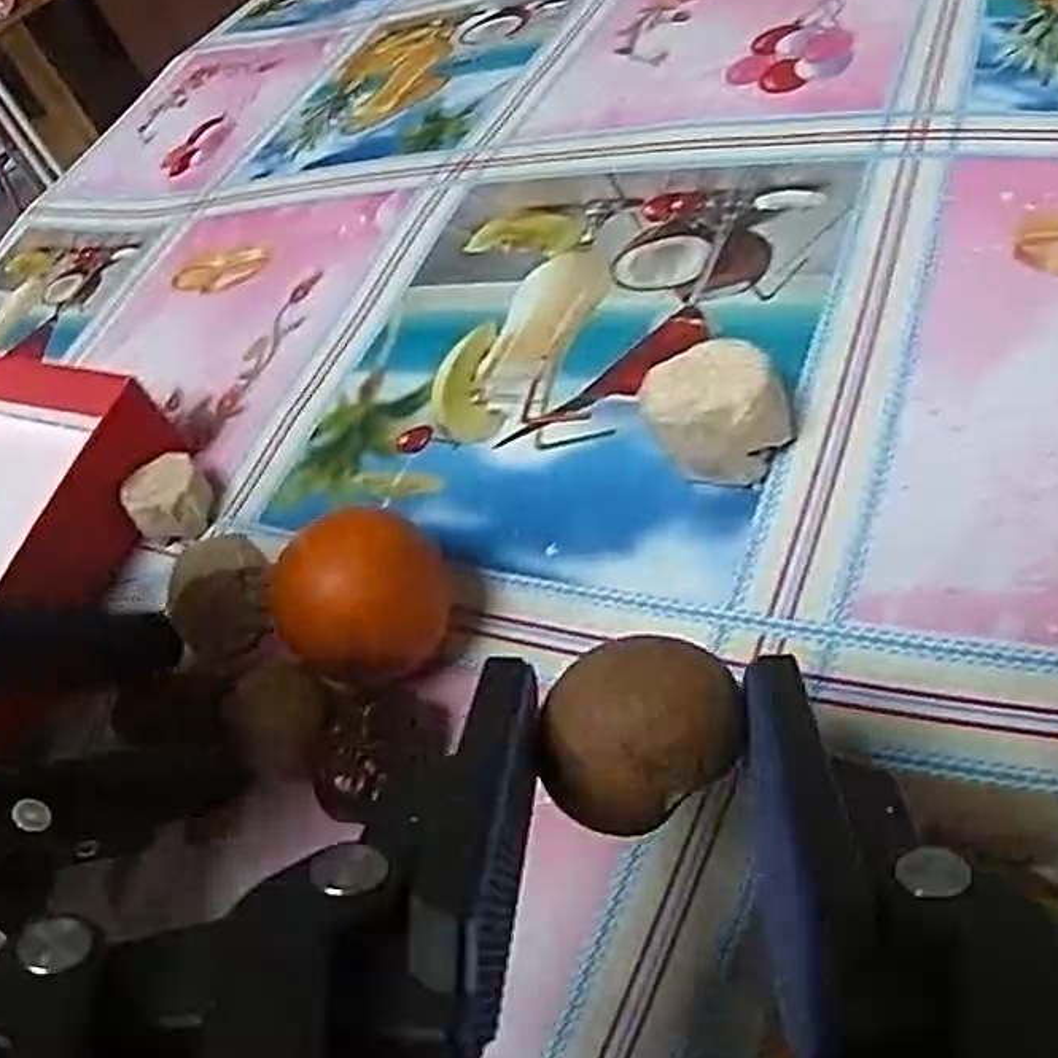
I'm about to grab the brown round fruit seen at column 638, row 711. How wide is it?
2.6 centimeters.
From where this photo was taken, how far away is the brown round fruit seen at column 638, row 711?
11.1 centimeters.
